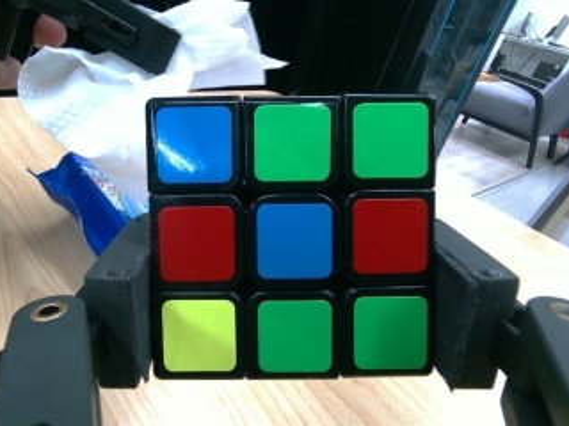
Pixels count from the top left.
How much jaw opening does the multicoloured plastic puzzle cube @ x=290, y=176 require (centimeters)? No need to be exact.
Roughly 6 cm
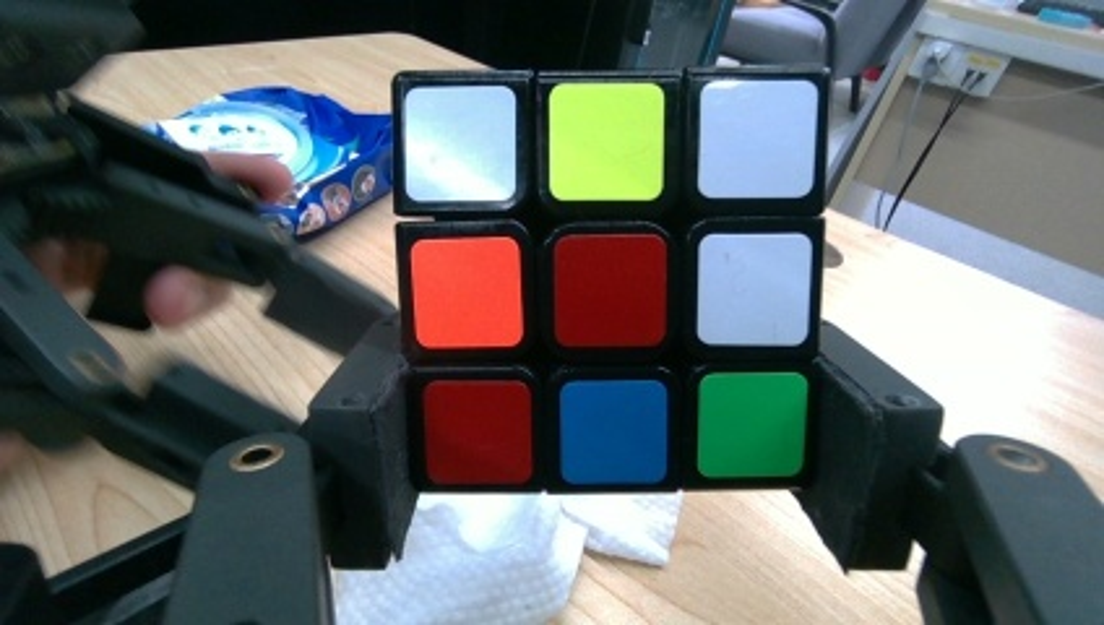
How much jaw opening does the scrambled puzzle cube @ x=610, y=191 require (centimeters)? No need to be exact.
Roughly 6 cm
